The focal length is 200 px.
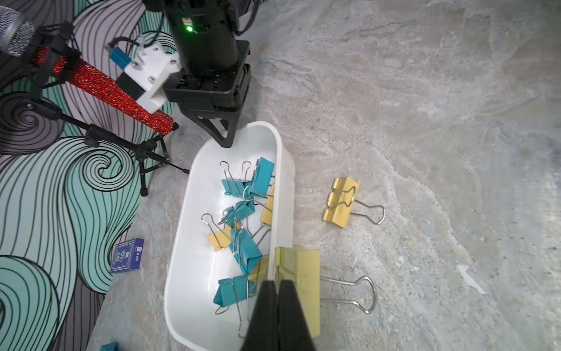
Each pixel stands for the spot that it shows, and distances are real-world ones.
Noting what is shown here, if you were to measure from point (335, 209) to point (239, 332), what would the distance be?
0.193 meters

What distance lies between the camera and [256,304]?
0.079 m

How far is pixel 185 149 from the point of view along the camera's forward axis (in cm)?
46.9

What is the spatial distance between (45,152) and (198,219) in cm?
39.1

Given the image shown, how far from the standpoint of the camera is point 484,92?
7.71 inches

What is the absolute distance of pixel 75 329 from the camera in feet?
1.445

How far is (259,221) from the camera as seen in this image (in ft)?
0.943

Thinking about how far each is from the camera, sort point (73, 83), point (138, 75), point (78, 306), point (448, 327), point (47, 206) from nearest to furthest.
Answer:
point (448, 327)
point (138, 75)
point (73, 83)
point (47, 206)
point (78, 306)

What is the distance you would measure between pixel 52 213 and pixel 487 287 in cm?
69.4

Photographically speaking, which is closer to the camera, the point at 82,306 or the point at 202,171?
the point at 202,171

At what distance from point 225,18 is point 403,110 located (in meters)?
0.210

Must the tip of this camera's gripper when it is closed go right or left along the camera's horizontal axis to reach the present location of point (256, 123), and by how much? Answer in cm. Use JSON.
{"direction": "left", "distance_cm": 2.7}

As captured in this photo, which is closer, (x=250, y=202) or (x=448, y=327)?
(x=448, y=327)

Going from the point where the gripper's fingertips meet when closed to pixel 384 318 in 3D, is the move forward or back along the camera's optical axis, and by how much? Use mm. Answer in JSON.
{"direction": "forward", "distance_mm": 86}

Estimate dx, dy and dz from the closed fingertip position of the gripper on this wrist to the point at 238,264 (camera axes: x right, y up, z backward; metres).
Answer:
(-0.055, -0.065, -0.187)

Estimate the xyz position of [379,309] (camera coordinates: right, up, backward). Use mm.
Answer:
(97, -116, -186)

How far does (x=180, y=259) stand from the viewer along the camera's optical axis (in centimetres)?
27.1

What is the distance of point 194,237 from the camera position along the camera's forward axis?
11.49 inches

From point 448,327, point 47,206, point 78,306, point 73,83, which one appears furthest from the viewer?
point 78,306

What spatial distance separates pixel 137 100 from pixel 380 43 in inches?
12.90

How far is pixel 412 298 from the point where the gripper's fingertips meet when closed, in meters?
0.154

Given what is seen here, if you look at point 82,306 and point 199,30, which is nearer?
point 199,30

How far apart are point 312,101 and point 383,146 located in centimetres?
13.0

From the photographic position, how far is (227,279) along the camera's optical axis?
0.232 meters

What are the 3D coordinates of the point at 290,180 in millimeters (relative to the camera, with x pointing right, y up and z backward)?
(18, -2, -256)

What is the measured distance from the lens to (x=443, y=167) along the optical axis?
194 millimetres

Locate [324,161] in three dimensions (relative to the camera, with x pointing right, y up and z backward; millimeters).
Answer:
(64, 22, -264)
